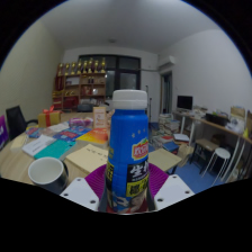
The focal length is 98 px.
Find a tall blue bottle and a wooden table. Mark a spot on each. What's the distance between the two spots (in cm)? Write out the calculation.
Tall blue bottle: at (128, 146), depth ~ 8.4 cm
Wooden table: at (73, 168), depth ~ 25.3 cm
Gap in the image plane ~ 20.2 cm
Depth gap = 25.3 - 8.4 = 16.9 cm
Straight-line distance = sqrt(gap in the image plane**2 + depth gap**2) = sqrt(20.2**2 + 16.9**2) = 26.3 cm
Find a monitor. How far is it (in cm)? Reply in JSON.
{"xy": [186, 103], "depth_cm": 217.4}
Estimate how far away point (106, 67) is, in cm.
298.4
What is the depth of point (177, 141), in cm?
168.6
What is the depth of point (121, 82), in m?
3.246
